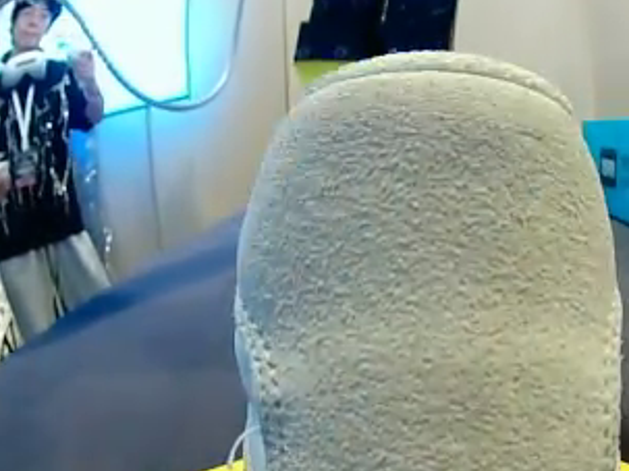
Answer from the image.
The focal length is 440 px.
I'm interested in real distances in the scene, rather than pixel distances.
Please estimate how far the spot at (x=493, y=420) lies from the spot at (x=144, y=293). Roughly is fine.
The distance is about 43 centimeters.

Is the spot at (x=144, y=293) less than 70 centimeters from the camera?
Yes.

How far away does the spot at (x=187, y=420) sit from the point where this was shot? Roughly is fine.
Looks like 20 centimeters.

Where along the depth axis is the spot at (x=576, y=420), counting from the camera? Roughly is fine.
Estimated at 5 centimeters.

I'd like the distance from the camera to the spot at (x=403, y=25). Roughly is fine.
12 centimeters, roughly.

From where this photo was taken, how far away is the spot at (x=493, y=420)? Roughly is fine.
I'd say 5 centimeters.

Need depth of the spot at (x=580, y=295) from the camera. Roughly is fine.
Maybe 6 centimeters.

Is the spot at (x=407, y=357) more than 10 centimeters from where the picture was taken?
No.

